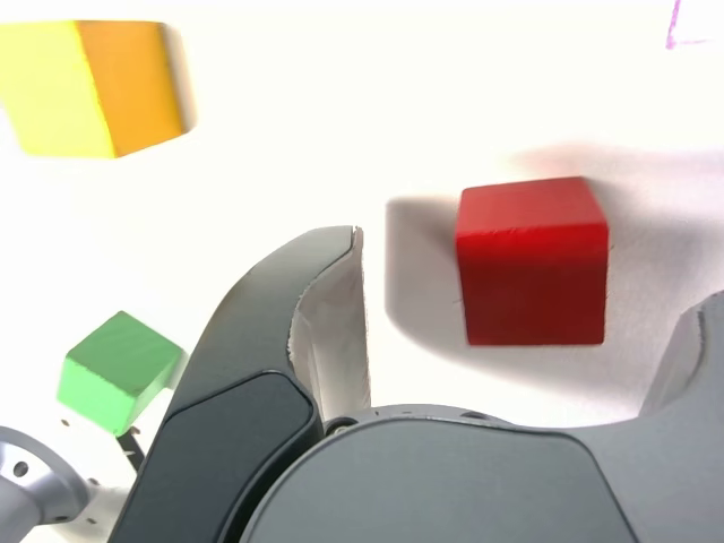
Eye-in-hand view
Width-wise, the red cube comes in at 1.5 in.
Looking through the camera, the red cube is about 4.8 in away.
